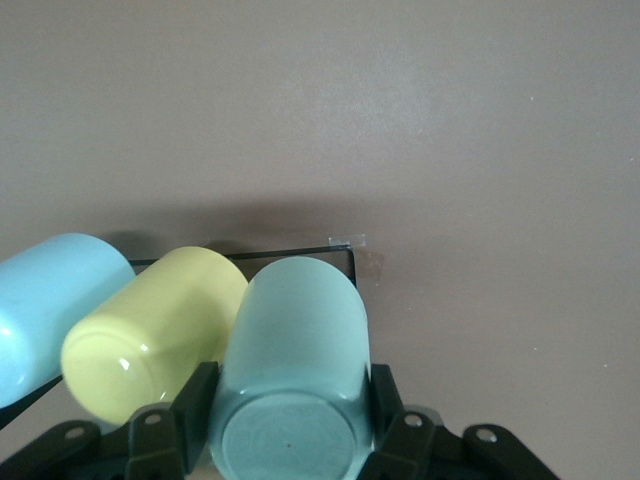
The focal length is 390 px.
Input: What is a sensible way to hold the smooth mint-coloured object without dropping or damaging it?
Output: Grip its sides evenly and gently
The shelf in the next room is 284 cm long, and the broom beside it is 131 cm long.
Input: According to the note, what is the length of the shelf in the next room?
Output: 284 cm
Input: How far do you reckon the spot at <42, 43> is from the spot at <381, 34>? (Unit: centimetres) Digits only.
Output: 25.3
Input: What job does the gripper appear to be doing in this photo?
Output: Picking up or placing a cup
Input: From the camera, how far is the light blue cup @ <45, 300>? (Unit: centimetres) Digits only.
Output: 18.5
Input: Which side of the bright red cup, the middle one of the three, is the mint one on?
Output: The right, but the middle cup is yellow, not red
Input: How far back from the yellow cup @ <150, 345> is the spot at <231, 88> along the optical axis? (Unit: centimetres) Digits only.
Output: 13.4
